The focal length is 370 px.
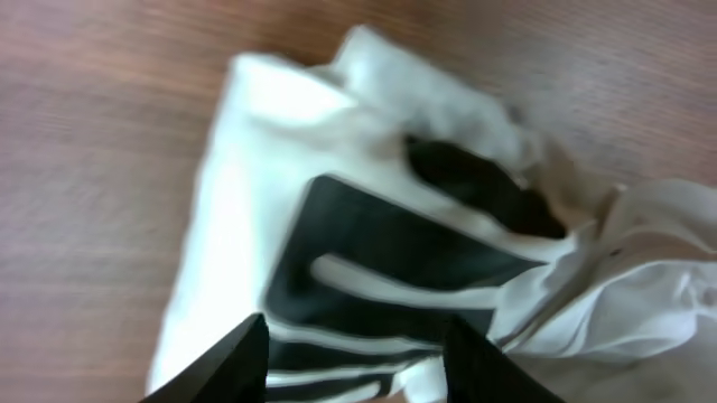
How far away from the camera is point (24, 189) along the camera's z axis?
0.132 meters

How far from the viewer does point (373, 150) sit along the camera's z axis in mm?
102

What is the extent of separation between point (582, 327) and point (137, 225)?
0.585 feet

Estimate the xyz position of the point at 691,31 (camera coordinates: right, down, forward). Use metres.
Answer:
(0.145, -0.074, 0.157)

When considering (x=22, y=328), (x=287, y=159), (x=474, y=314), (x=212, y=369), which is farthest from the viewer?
(x=22, y=328)

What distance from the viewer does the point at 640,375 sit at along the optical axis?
0.153 metres

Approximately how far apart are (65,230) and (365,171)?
0.417 ft

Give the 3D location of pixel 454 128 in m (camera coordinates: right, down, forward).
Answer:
(0.032, -0.025, 0.123)

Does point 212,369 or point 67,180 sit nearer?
point 212,369

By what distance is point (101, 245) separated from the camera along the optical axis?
14.9cm

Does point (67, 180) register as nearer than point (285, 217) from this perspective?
No

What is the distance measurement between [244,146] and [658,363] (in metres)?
0.186

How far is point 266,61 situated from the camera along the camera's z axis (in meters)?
0.113

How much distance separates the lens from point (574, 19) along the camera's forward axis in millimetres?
144

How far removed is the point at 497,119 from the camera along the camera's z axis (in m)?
0.125

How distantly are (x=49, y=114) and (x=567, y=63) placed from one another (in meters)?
0.197

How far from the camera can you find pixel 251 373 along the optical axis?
0.080m

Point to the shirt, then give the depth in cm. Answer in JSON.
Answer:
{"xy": [370, 246], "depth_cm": 10.5}
